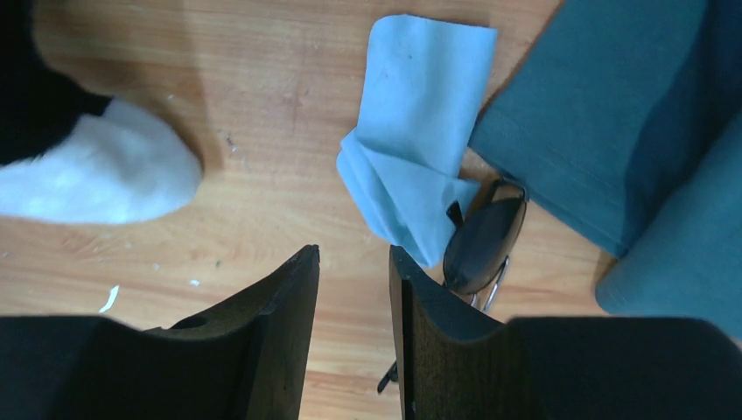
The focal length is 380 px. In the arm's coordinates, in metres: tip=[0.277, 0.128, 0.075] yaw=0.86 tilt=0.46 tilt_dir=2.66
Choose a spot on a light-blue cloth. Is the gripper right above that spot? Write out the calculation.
Light-blue cloth: at (429, 61)
Spot straight below the gripper: (367, 203)
Offset right in the image ≈ 0.027 m
Offset up in the image ≈ 0.070 m
Image right, in the arm's axes = (cos(yaw), sin(yaw)) = (cos(0.86), sin(0.86)) = (0.652, 0.758)
Image up, in the arm's axes = (-sin(yaw), cos(yaw)) = (-0.758, 0.652)
Move = offset right * image right + offset up * image up = 0.027 * (0.652, 0.758) + 0.070 * (-0.758, 0.652) = (-0.035, 0.066) m
New position = tip + move = (0.277, 0.128) + (-0.035, 0.066) = (0.242, 0.194) m
Distance to move = sqrt((-0.035)^2 + 0.066^2) = 0.075 m
Lined up (within 0.02 m)? 0.075 >= 0.02, so no
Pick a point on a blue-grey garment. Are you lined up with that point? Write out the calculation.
Blue-grey garment: at (609, 126)
Spot straight below the gripper: (367, 203)
Offset right in the image ≈ 0.110 m
Offset up in the image ≈ 0.044 m
Image right, in the arm's axes = (cos(yaw), sin(yaw)) = (cos(0.86), sin(0.86)) = (0.652, 0.758)
Image up, in the arm's axes = (-sin(yaw), cos(yaw)) = (-0.758, 0.652)
Move = offset right * image right + offset up * image up = 0.110 * (0.652, 0.758) + 0.044 * (-0.758, 0.652) = (0.038, 0.112) m
New position = tip + move = (0.277, 0.128) + (0.038, 0.112) = (0.315, 0.240) m
Distance to move = sqrt(0.038^2 + 0.112^2) = 0.118 m
Lined up (within 0.02 m)? 0.118 >= 0.02, so no
